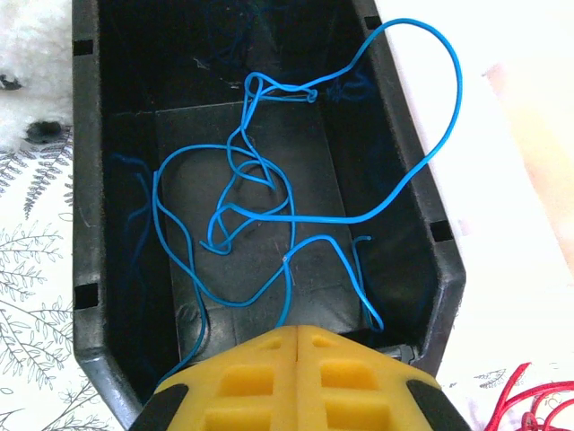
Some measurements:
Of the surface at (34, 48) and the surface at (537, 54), the surface at (34, 48) is higher.
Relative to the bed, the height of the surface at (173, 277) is 0.0 centimetres.
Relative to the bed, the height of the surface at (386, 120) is 7.5 centimetres.
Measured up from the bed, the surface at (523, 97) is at 1.7 centimetres.
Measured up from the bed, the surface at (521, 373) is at 0.0 centimetres.
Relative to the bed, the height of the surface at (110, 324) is 7.4 centimetres.
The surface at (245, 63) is 3.7 centimetres above the bed.
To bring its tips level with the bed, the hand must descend 8.6 centimetres.
